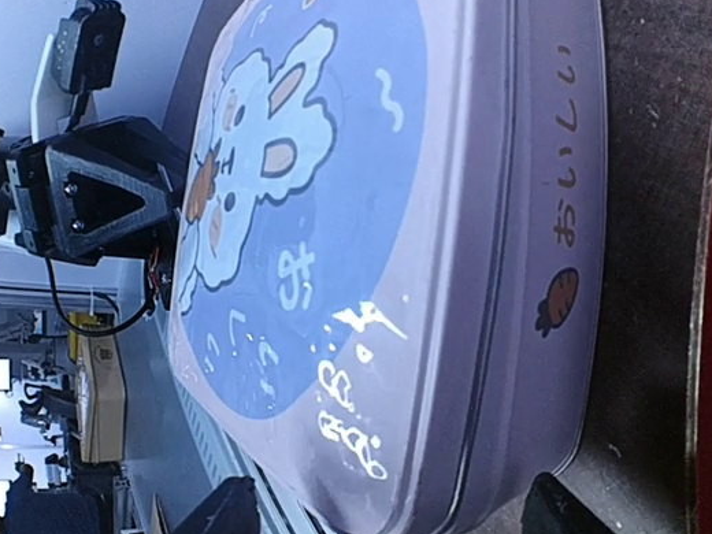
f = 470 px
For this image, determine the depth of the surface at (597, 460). 11.4cm.
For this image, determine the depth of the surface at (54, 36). 20.0cm.
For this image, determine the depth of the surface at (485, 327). 8.6cm.
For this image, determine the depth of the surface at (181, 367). 18.9cm.
